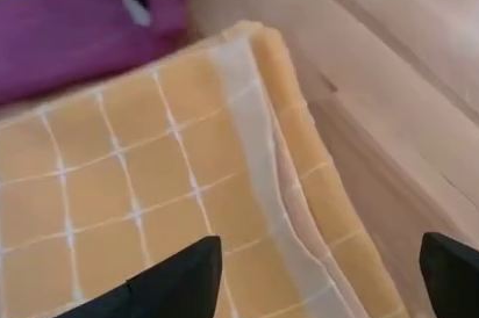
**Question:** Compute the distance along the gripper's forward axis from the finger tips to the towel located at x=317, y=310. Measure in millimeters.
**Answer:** 46

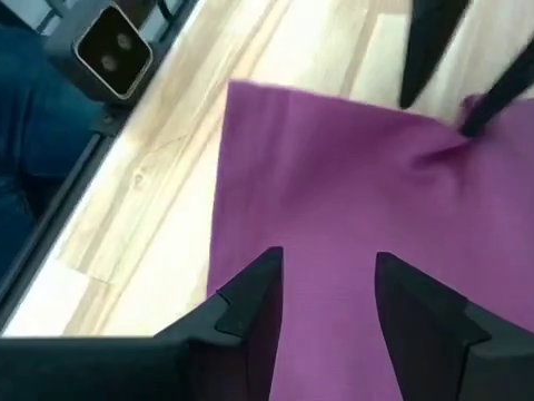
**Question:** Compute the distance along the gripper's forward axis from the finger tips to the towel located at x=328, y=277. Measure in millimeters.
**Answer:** 43

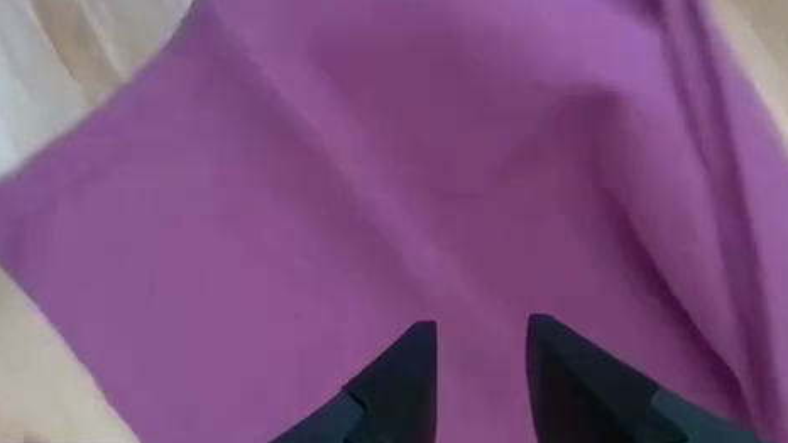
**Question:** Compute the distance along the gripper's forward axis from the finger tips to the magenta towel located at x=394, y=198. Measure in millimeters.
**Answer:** 83

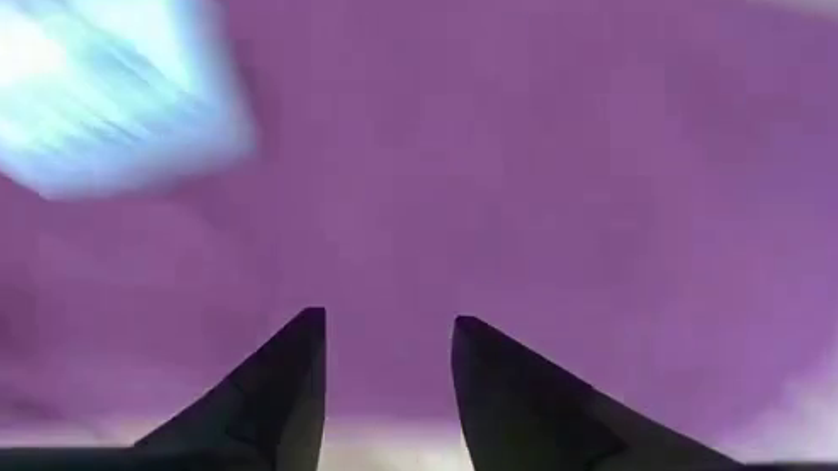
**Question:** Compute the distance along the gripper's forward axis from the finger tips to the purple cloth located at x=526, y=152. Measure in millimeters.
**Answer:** 35

